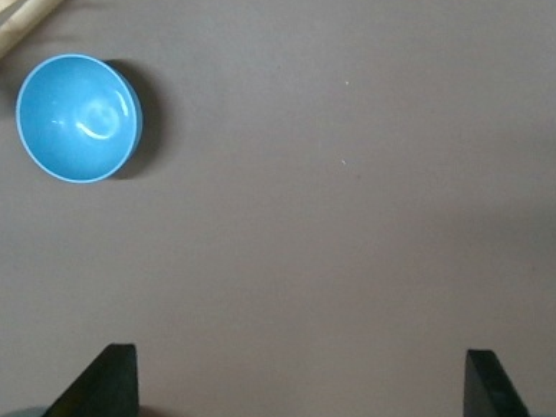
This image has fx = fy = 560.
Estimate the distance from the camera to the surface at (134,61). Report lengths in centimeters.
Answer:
~63.2 centimeters
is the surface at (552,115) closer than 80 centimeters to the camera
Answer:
yes
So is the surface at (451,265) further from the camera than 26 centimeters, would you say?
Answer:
yes
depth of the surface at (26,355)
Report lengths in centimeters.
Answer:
~73.6 centimeters
